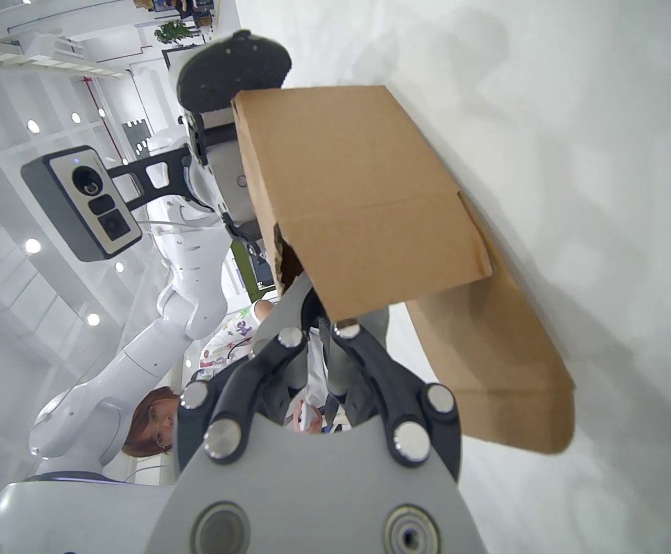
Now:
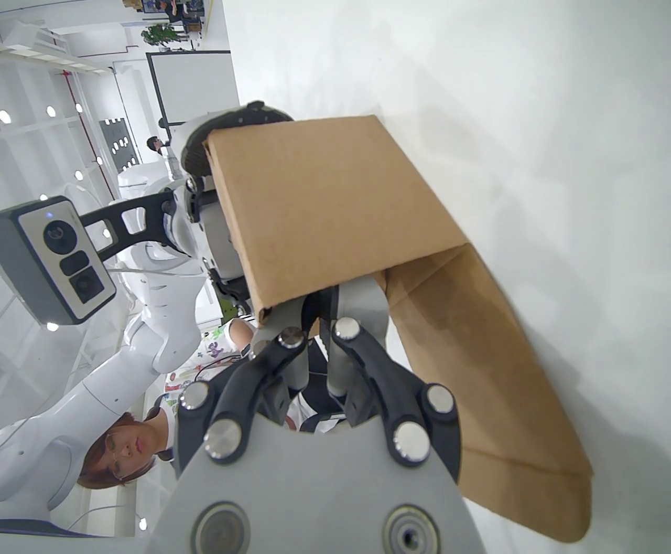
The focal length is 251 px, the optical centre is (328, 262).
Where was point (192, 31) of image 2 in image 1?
[203, 26]
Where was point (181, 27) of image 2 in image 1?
[192, 22]
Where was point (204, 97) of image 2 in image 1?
hidden
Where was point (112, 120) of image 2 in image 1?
[134, 122]
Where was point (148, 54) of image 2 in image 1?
[163, 52]
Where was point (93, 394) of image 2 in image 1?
[133, 361]
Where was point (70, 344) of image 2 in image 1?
[111, 336]
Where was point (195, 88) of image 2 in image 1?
hidden
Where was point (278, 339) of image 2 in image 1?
on the gripper
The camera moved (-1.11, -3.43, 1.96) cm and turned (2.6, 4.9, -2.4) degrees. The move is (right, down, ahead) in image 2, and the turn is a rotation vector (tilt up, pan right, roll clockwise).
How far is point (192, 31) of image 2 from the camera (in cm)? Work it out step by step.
In image 1: (203, 26)
Lens distortion: too large to triangulate
Depth ≈ 372.5 cm
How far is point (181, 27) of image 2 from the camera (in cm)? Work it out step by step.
In image 1: (192, 22)
Lens distortion: too large to triangulate
Depth ≈ 372.6 cm
